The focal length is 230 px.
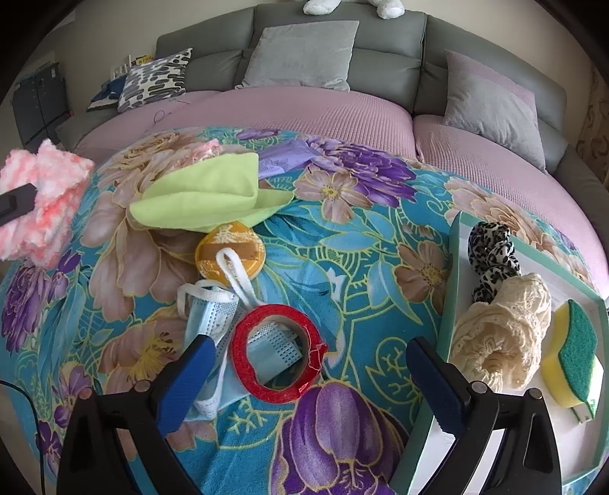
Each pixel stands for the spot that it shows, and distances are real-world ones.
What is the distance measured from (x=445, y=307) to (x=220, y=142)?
368 mm

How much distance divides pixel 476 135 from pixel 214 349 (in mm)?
768

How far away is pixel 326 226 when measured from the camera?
0.203 m

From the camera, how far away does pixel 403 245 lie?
19.3 centimetres

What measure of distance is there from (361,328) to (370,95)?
33.66 inches

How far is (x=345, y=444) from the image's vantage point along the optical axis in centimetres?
10.6

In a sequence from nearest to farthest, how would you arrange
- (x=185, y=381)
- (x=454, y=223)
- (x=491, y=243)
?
(x=185, y=381) < (x=491, y=243) < (x=454, y=223)

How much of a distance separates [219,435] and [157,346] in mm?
77

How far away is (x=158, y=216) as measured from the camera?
0.127m

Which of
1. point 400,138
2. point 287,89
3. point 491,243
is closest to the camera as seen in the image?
point 491,243

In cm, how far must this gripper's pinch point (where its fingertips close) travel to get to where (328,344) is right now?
2.1

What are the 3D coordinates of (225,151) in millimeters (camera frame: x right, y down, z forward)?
(-118, -167, 289)

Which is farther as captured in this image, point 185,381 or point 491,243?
point 491,243

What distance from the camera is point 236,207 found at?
182 mm

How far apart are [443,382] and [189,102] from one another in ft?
3.427

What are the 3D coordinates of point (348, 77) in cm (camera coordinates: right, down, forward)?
(14.0, -68.2, 61.7)

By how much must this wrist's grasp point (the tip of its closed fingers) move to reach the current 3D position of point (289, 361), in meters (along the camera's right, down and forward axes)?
(-0.012, 0.017, -0.001)

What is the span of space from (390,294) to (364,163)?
19.3 centimetres

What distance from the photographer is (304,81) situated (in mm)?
579

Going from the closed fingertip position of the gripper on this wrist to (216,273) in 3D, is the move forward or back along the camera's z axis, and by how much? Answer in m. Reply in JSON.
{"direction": "forward", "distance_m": 0.022}

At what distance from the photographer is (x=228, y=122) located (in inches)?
15.37

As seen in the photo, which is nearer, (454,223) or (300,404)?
(300,404)

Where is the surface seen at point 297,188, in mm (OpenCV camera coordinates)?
(-12, -84, 235)

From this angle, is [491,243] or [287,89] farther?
[287,89]

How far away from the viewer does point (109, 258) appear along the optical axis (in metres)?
0.178

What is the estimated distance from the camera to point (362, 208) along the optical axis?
22.0 centimetres

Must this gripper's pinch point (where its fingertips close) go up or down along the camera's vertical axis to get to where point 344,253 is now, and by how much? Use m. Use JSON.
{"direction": "up", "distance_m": 0.049}
